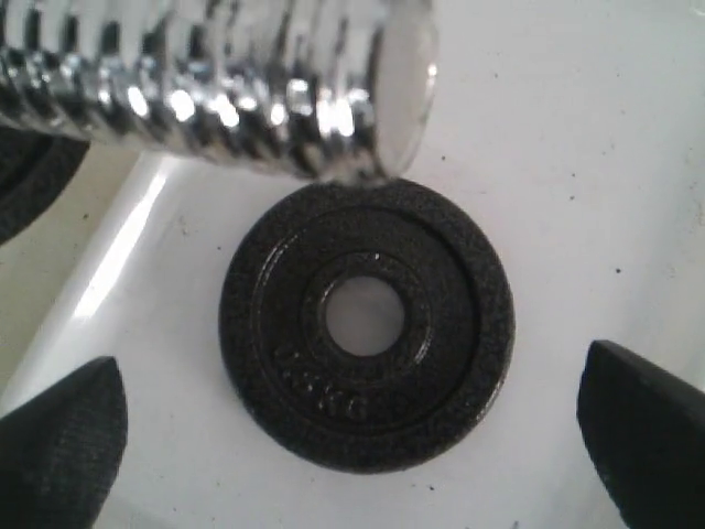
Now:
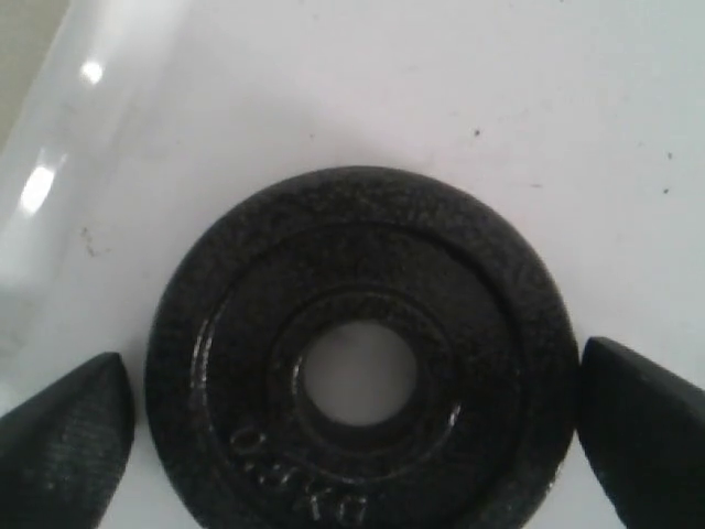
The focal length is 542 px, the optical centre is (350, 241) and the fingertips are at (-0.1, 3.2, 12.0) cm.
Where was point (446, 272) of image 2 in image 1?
[422, 242]
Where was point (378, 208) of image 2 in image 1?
[377, 197]
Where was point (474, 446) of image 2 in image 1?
[441, 365]
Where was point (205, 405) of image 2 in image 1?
[259, 328]
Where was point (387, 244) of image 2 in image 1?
[384, 222]
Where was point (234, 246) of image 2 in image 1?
[282, 220]
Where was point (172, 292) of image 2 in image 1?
[242, 249]
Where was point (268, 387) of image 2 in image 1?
[302, 316]
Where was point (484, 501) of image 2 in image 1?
[449, 402]
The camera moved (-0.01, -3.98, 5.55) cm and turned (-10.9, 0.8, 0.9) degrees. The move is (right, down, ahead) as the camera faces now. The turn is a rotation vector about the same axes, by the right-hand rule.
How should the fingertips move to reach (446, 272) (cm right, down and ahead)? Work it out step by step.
In image 1: (422, 242)
Lens distortion: small
Without the rotation = (422, 242) rotated by (10.9, -0.8, -0.9) degrees = (415, 137)
Disparity in y = 137 - 272 = -135 px
Pixels from centre = 137 - 241 = -104 px
Depth = (focal length · move down - pixels from centre · move ahead) / disparity = (542 · (-3.98) - (-104) · 5.55) / (-135) = (-2157.16 - (-577.2)) / (-135) = -1579.96 / (-135) = 11.7 cm
Right of the camera = (x - centre x) · depth / focal length = (446 - 350) · 11.7 / 542 = 2.1 cm
Down from the camera = (y - centre y) · depth / focal length = (272 - 241) · 11.7 / 542 = 0.7 cm
From the fingertips = (right, down, depth) - fingertips = (2.1, 0.7, 11.7) - (-0.1, 3.2, 12.0) = (2.2, -2.5, -0.3) cm
Between the fingers? no
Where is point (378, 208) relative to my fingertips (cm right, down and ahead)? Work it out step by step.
In image 1: (377, 197)
Lens distortion: small
Without the rotation = (377, 197) rotated by (10.9, -0.8, -0.9) degrees = (369, 90)
Disparity in y = 90 - 208 = -118 px
Pixels from centre = 90 - 241 = -151 px
Depth = (focal length · move down - pixels from centre · move ahead) / disparity = (542 · (-3.98) - (-151) · 5.55) / (-118) = (-2157.16 - (-838.05)) / (-118) = -1319.11 / (-118) = 11.2 cm
Right of the camera = (x - centre x) · depth / focal length = (378 - 350) · 11.2 / 542 = 0.6 cm
Down from the camera = (y - centre y) · depth / focal length = (208 - 241) · 11.2 / 542 = -0.7 cm
From the fingertips = (right, down, depth) - fingertips = (0.6, -0.7, 11.2) - (-0.1, 3.2, 12.0) = (0.7, -3.9, -0.8) cm
Between the fingers? no
